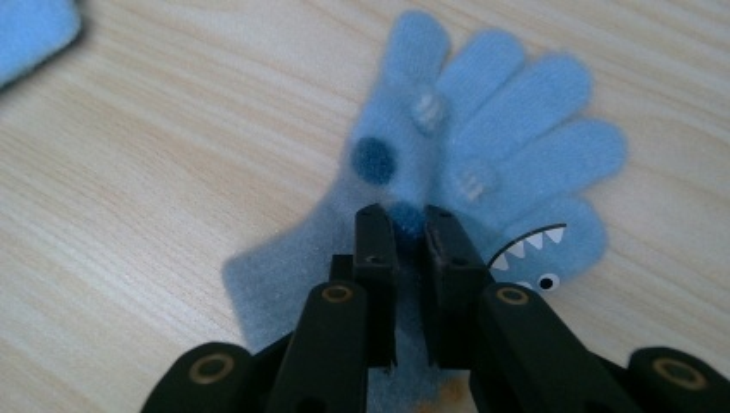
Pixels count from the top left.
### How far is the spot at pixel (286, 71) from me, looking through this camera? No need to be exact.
Roughly 12 centimetres

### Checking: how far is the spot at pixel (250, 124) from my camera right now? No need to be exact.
Roughly 12 centimetres

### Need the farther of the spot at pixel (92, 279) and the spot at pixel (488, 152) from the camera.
The spot at pixel (92, 279)

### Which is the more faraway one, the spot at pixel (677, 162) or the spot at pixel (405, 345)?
The spot at pixel (677, 162)

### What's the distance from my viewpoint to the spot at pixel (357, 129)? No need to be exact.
Roughly 11 centimetres

